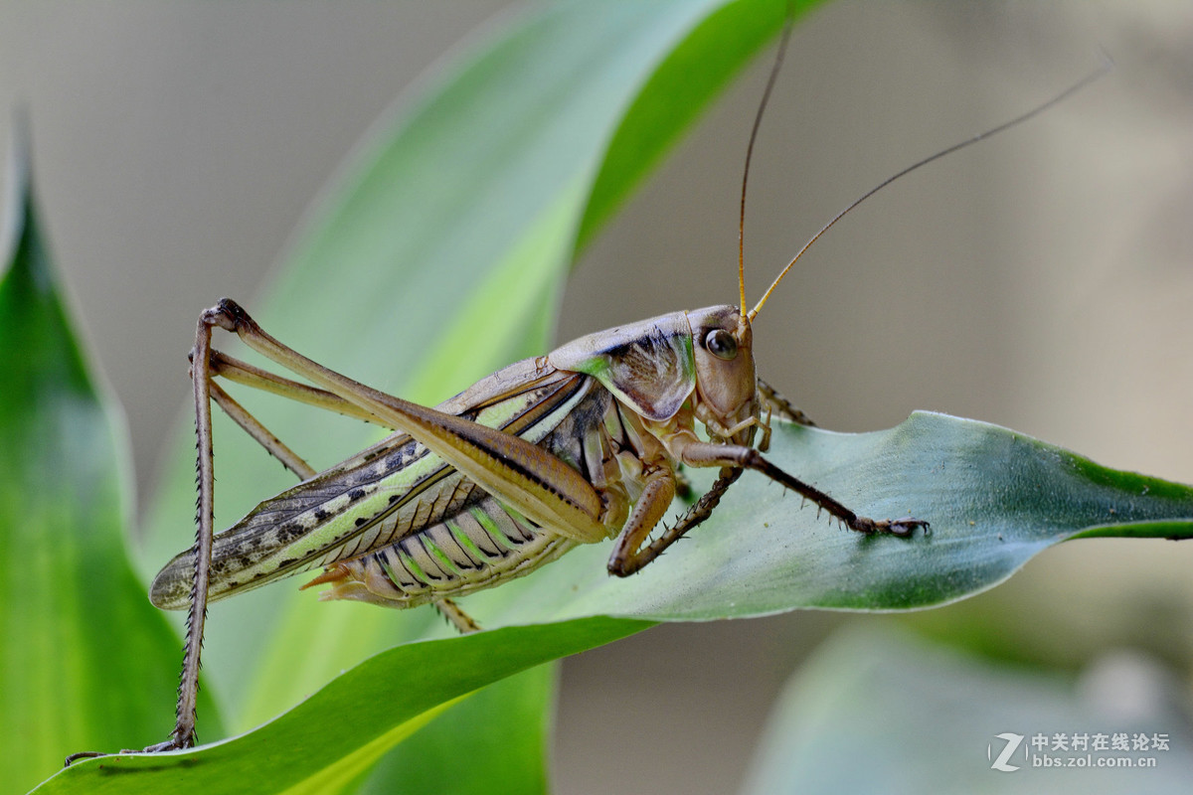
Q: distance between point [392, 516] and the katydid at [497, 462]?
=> 0.8 centimetres.
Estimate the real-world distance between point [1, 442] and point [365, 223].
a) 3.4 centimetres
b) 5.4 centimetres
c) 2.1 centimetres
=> a)
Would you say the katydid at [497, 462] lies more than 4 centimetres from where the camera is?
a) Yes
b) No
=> a)
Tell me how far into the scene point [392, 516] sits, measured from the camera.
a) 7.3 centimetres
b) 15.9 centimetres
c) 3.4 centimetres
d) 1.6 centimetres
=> a)
